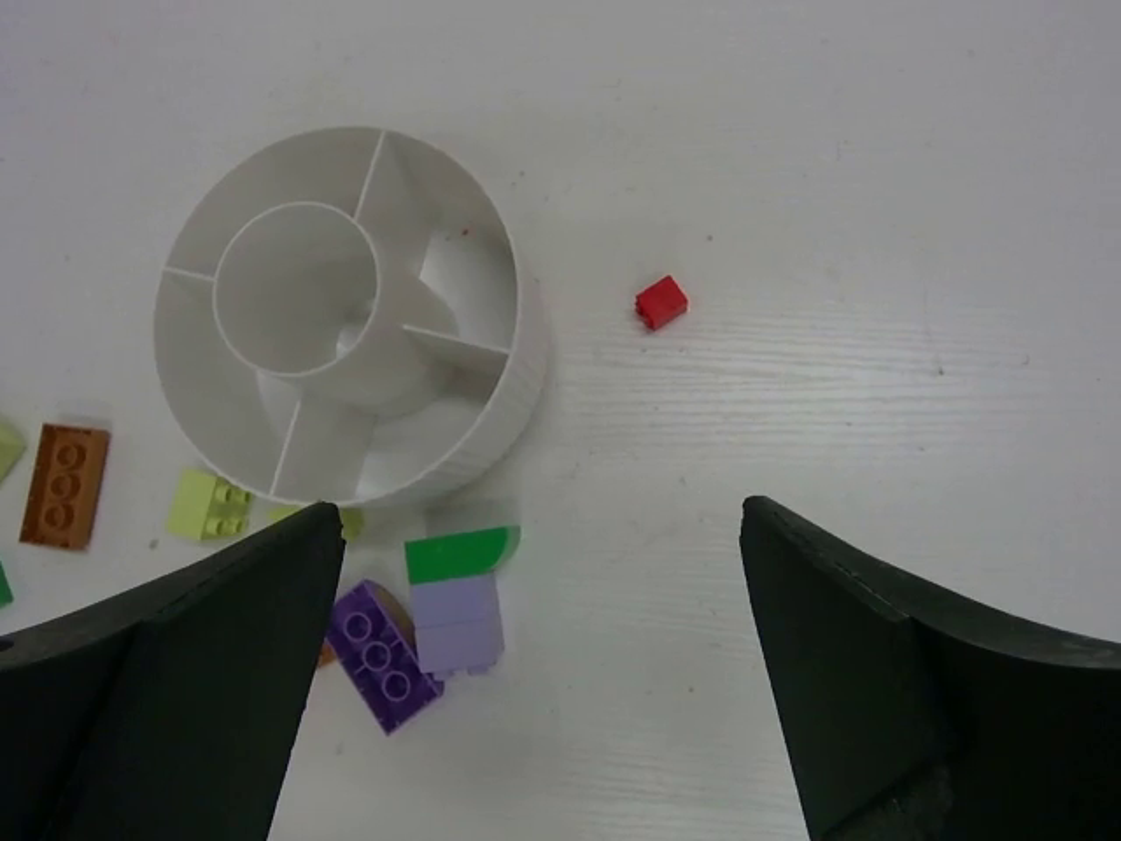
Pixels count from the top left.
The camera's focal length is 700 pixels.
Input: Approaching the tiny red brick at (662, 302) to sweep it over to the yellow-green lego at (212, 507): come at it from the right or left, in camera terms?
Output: right
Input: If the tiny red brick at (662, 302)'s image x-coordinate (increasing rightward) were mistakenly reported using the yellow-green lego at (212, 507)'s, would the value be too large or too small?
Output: too small
